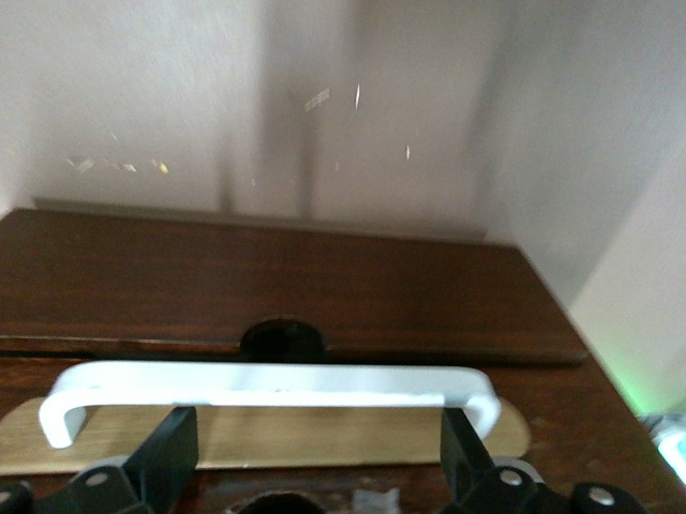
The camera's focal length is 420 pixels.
With the gripper as reference, the white handle at (268, 388) sits to the left.
